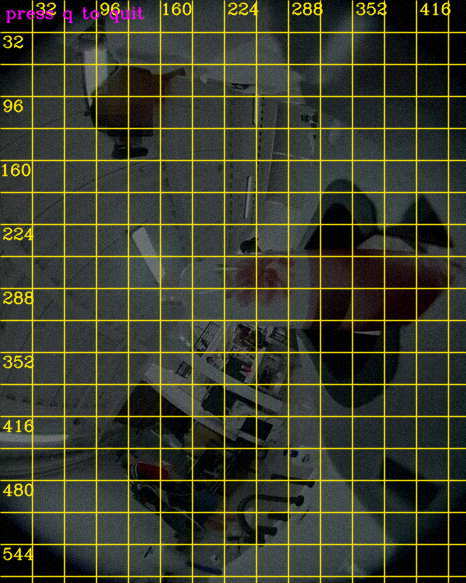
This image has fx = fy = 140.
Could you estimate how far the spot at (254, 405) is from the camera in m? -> 2.22 m
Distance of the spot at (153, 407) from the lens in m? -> 2.58 m
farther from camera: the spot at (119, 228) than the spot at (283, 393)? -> no
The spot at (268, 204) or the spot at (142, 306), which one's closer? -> the spot at (142, 306)
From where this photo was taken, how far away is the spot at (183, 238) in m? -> 2.31 m
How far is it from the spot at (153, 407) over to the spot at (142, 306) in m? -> 2.74 m
